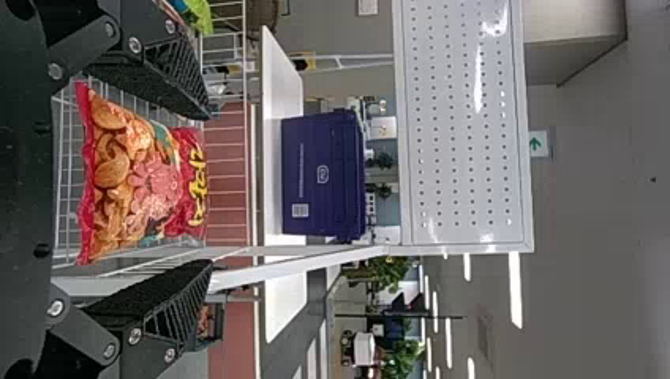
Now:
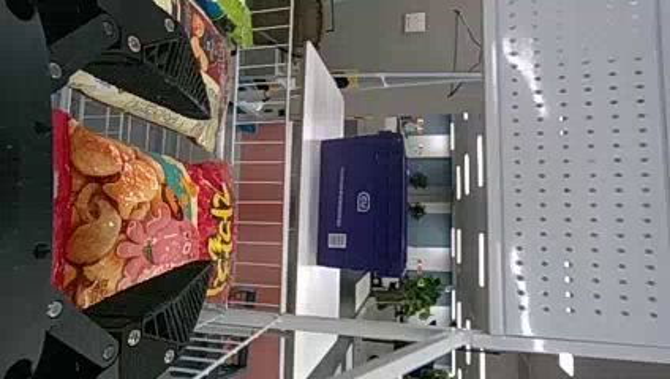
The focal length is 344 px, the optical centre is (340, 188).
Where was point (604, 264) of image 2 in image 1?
[477, 189]
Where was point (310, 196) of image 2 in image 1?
[273, 171]
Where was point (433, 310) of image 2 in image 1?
[402, 284]
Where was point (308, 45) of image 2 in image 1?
[265, 29]
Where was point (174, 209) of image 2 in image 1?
[163, 156]
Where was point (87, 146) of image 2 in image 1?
[103, 108]
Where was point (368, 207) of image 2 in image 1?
[327, 179]
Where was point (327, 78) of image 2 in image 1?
[285, 62]
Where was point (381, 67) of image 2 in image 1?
[336, 49]
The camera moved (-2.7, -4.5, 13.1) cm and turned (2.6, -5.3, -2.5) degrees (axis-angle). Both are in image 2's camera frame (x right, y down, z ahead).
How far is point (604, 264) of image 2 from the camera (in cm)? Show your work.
Match in image 1: (477, 189)
Lens distortion: small
Corrected for the turn = (477, 189) rotated by (-2.6, 5.3, 2.5) degrees = (515, 212)
Parallax in x = 515 - 604 = -89 px
Pixels from centre = 515 - 340 = 175 px
Depth = (focal length × move right - pixels from centre × move ahead) / parallax = (344 × (-2.7) - 175 × 13.1) / (-89) = (-928.8 - 2292.5) / (-89) = -3221.3 / (-89) = 36.2 cm
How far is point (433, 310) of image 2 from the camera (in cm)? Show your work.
Match in image 1: (402, 284)
Lens distortion: small
Corrected for the turn = (402, 284) rotated by (-2.6, 5.3, 2.5) degrees = (432, 307)
Parallax in y = 307 - 310 = -3 px, too small to triangulate
Estimated depth ≈ 858.7 cm
